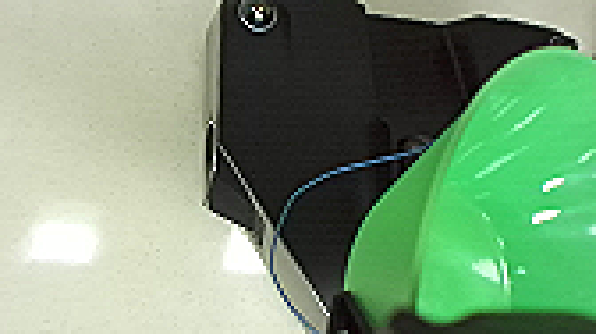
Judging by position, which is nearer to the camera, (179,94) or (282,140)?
(282,140)

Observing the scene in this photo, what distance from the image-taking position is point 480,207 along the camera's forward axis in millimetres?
185

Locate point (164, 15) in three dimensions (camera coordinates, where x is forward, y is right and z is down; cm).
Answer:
(66.5, -27.5, -31.3)

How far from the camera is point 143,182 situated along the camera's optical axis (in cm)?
67.2

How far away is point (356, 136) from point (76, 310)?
0.683 m

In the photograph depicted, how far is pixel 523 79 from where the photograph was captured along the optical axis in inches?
6.39

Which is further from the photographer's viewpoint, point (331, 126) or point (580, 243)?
point (331, 126)

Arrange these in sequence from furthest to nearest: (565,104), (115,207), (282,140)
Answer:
1. (115,207)
2. (282,140)
3. (565,104)

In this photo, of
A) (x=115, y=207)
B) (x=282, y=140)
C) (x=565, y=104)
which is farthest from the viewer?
(x=115, y=207)

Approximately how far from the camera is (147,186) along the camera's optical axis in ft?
2.208

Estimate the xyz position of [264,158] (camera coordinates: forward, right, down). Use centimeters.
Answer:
(42.8, -4.5, -1.2)

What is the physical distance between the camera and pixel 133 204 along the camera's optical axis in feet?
2.196

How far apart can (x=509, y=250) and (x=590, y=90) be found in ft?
0.308

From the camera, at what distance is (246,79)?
0.444 m

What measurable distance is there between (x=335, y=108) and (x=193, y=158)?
0.402 m

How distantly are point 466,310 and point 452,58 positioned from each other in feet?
1.675

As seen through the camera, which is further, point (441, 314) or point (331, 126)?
point (331, 126)

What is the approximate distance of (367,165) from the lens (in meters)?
0.433

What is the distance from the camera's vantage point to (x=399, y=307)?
12.2 centimetres

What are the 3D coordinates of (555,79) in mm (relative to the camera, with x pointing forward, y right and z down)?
(165, 132, -45)

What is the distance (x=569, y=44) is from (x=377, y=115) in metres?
0.403

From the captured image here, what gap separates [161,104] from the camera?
671 millimetres

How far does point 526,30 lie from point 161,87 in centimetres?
70.0
